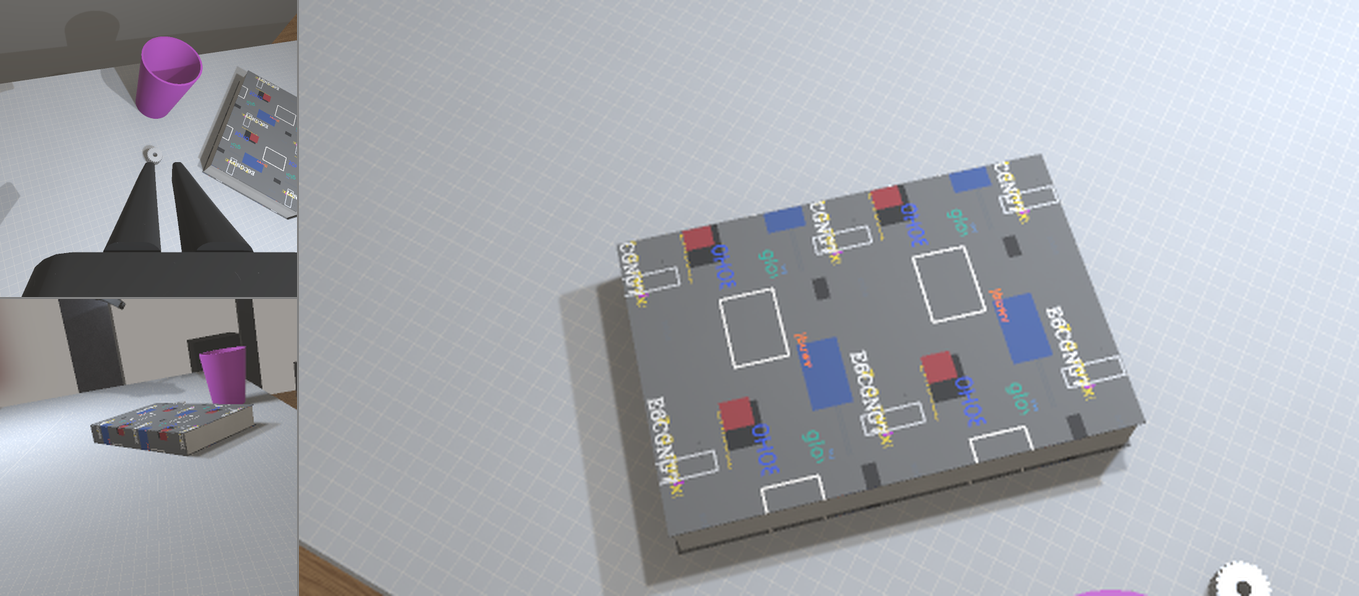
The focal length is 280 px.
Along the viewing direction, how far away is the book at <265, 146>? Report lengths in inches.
About 17.6 inches
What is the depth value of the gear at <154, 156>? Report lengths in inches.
About 16.7 inches
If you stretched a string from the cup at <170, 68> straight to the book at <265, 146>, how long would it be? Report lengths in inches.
About 7.8 inches
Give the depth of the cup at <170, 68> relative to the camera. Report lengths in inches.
About 17.3 inches
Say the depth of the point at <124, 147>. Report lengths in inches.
About 16.5 inches
